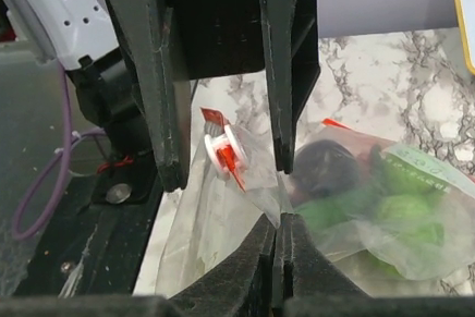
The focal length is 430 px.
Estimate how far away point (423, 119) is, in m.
0.553
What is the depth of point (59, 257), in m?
0.460
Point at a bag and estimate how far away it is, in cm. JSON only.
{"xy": [374, 194], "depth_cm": 38.0}
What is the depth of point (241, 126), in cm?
57.3
